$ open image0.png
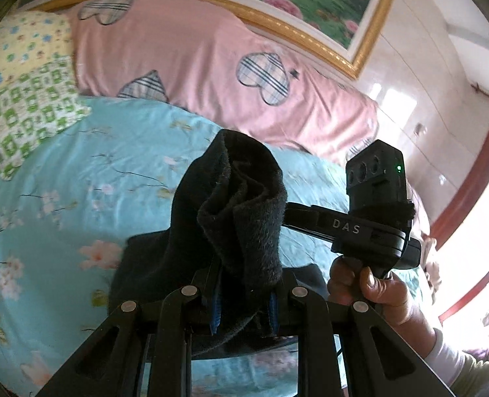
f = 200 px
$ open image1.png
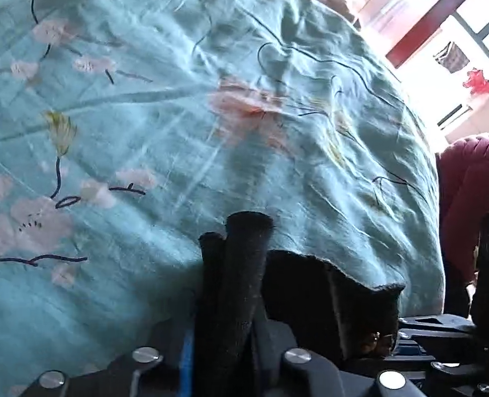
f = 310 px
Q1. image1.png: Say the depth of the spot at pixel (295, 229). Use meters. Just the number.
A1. 0.164

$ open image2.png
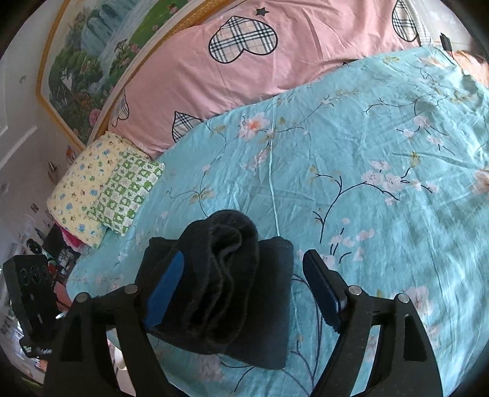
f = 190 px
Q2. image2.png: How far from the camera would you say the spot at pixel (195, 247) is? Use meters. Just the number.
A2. 0.140

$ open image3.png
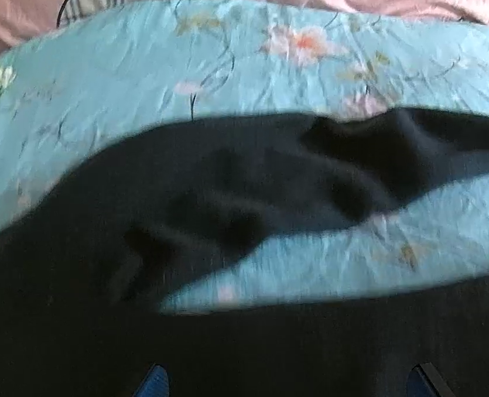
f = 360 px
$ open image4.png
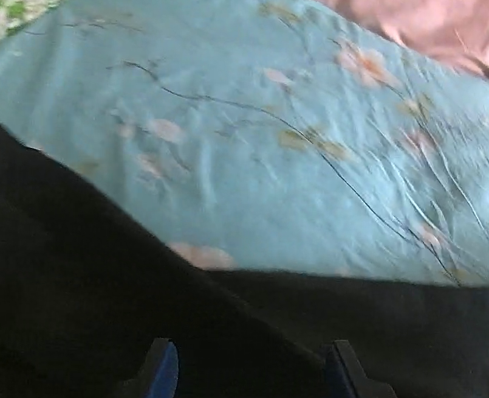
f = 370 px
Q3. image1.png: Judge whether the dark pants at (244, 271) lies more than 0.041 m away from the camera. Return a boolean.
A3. true

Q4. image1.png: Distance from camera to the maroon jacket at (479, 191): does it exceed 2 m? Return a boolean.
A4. false

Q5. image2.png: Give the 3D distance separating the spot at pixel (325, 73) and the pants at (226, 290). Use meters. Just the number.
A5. 0.583

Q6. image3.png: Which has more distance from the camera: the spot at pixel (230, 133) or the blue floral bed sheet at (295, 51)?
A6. blue floral bed sheet at (295, 51)

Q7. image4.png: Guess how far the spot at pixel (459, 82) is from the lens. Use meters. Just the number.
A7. 0.577

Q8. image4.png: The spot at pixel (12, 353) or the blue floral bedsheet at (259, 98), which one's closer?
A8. spot at pixel (12, 353)

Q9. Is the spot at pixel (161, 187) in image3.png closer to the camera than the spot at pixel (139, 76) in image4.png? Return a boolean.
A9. true

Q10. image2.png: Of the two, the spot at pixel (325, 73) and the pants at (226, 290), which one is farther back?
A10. spot at pixel (325, 73)

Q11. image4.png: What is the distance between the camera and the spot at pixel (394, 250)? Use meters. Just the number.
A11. 0.298

